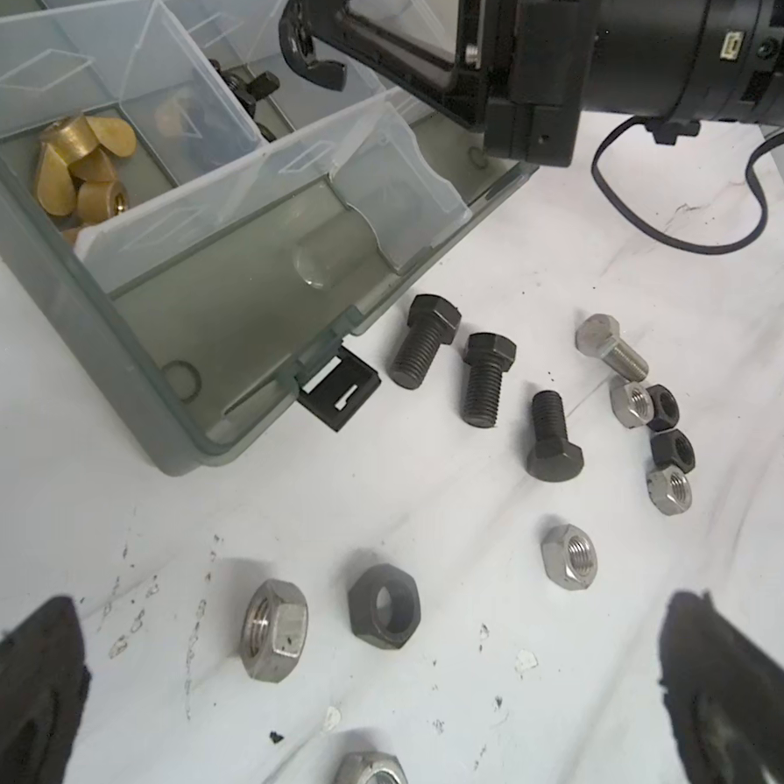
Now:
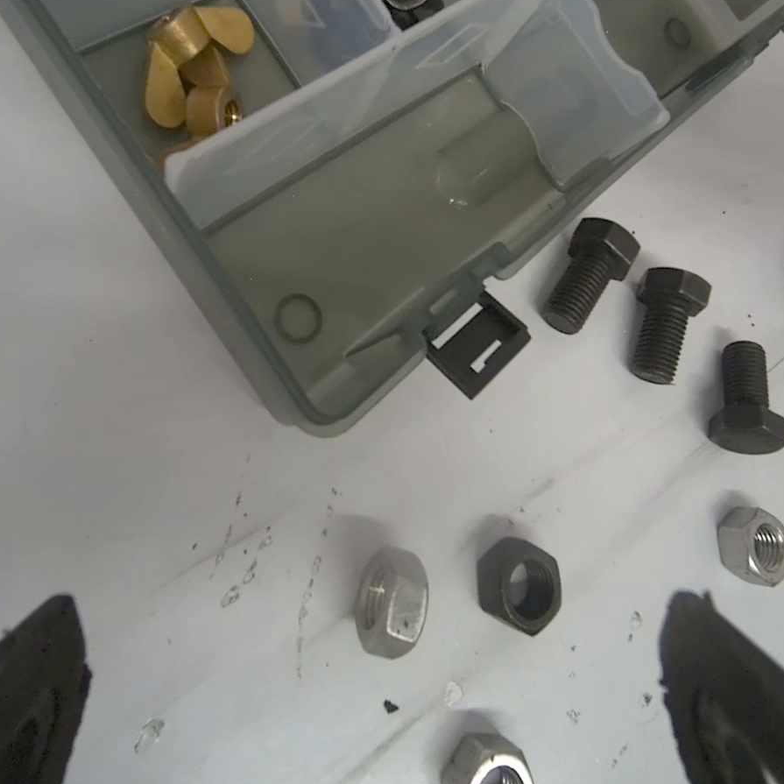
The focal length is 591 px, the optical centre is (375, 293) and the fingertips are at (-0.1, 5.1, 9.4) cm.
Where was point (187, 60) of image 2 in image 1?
[77, 160]
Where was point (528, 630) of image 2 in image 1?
[396, 644]
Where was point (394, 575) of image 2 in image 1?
[277, 602]
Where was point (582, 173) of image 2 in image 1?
[412, 259]
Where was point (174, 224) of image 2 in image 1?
[79, 289]
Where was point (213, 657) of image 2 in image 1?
[105, 707]
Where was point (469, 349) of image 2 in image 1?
[332, 393]
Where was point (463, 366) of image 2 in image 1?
[329, 406]
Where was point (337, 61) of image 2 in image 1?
[211, 165]
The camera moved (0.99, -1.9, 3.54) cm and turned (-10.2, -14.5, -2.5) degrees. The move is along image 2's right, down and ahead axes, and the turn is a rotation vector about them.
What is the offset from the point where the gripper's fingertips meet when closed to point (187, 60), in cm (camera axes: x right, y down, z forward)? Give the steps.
In image 1: (77, 160)
Lens distortion: small
With the camera's turn undone = (77, 160) rotated by (10.2, 14.5, 2.5) degrees = (244, 51)
Shift in x = 244 - 187 = 57 px
Pixels from centre = 244 - 375 = -131 px
Depth = (focal length * move right - pixels from centre * move ahead) / shift = (591 * 0.99 - (-131) * 3.54) / 57 = (585.09 - (-463.74)) / 57 = 1048.83 / 57 = 18.4 cm
Right of the camera ≈ -5.8 cm
Down from the camera ≈ -6.8 cm
Offset = (right, down, depth) - fingertips = (-5.8, -6.8, 18.4) - (-0.1, 5.1, 9.4) = (-5.7, -11.9, 9.0) cm
Is that point where the fingertips would close? no
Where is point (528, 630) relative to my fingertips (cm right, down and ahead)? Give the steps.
In image 1: (396, 644)
Lens distortion: small
With the camera's turn undone = (396, 644) rotated by (10.2, 14.5, 2.5) degrees = (530, 527)
Shift in y = 527 - 630 = -103 px
Pixels from centre = 527 - 293 = 234 px
Depth = (focal length * move down - pixels from centre * move ahead) / shift = (591 * (-1.9) - 234 * 3.54) / (-103) = (-1122.9 - 828.36) / (-103) = -1951.26 / (-103) = 18.9 cm
Right of the camera ≈ 4.9 cm
Down from the camera ≈ 10.1 cm
Offset = (right, down, depth) - fingertips = (4.9, 10.1, 18.9) - (-0.1, 5.1, 9.4) = (5.0, 5.0, 9.5) cm
Is that point where the fingertips would close? no
